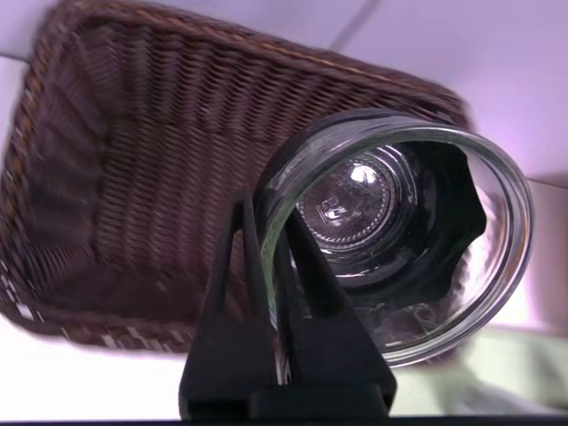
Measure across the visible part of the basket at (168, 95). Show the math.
Actual size ≈ 20.1 cm
Opposite edges: (176, 351), (264, 35)
Size in the image = √((264 − 176)² + (351 − 35)²) = 328 px
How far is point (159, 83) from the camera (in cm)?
28.2
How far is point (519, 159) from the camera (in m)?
0.377
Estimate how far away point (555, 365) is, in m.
0.381
